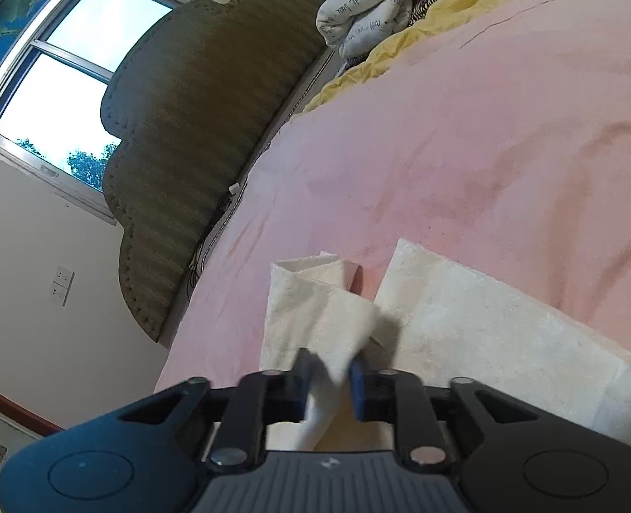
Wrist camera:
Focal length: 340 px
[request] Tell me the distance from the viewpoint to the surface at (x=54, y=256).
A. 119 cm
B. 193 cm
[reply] A
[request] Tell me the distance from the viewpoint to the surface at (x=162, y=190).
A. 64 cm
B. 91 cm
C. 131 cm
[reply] C
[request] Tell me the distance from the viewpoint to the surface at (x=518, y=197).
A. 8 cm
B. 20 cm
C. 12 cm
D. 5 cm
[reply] C
